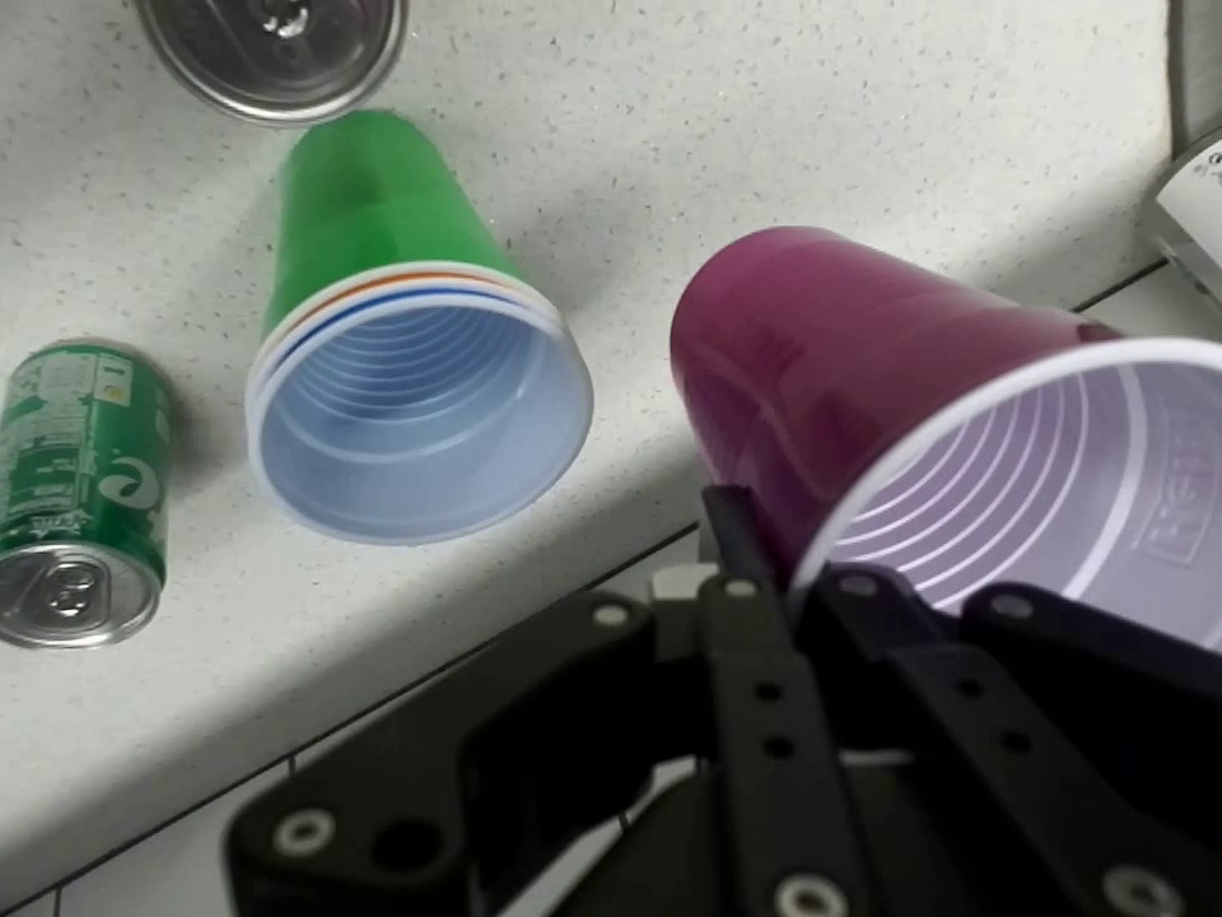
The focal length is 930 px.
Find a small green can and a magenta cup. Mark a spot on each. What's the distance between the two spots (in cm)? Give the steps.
Small green can: at (74, 459), depth ≈ 30.5 cm
Magenta cup: at (811, 344), depth ≈ 15.7 cm
Gap across the image ≈ 20.4 cm
Depth gap = 30.5 − 15.7 = 14.8 cm
Total distance = √(gap across the image² + depth gap²) = √(20.4² + 14.8²) = 25.2 cm
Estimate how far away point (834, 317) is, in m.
0.159
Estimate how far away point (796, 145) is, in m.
0.376
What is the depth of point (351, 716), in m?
0.621
